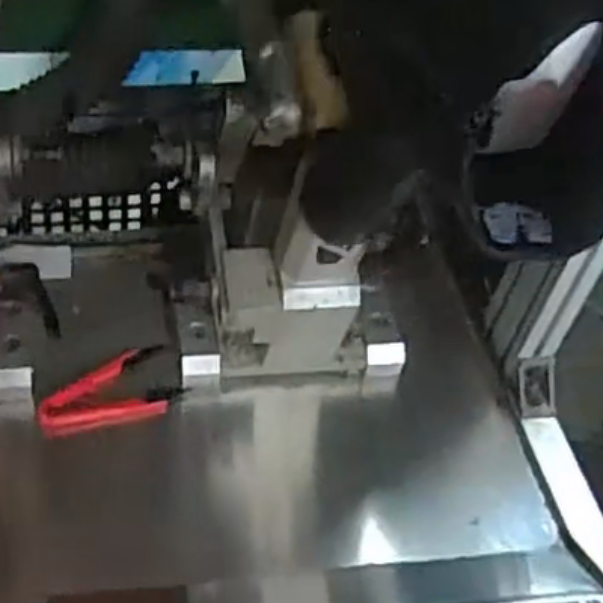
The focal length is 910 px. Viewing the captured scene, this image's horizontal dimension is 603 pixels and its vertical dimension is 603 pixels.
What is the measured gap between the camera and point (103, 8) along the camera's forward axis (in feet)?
2.86

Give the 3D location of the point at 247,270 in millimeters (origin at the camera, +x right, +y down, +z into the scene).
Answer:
(-40, -23, 644)

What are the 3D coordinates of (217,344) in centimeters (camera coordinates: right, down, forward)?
(-6.9, 3.3, 72.4)

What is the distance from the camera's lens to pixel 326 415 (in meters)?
0.78

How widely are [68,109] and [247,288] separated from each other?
1.211 ft

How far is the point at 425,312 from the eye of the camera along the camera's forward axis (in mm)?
799

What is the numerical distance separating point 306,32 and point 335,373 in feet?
1.15

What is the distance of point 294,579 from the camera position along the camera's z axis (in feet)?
2.60

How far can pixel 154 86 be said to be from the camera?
89.9cm

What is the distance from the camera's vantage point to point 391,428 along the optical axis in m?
0.79

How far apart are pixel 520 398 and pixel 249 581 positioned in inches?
10.67

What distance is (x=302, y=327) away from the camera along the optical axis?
682 mm

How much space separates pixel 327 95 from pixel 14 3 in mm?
734

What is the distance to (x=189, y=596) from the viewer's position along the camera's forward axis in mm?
768

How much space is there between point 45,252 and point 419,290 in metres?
0.33

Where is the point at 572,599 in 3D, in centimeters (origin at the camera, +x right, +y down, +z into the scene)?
(17.8, 20.0, 66.3)

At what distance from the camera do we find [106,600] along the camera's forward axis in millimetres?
754
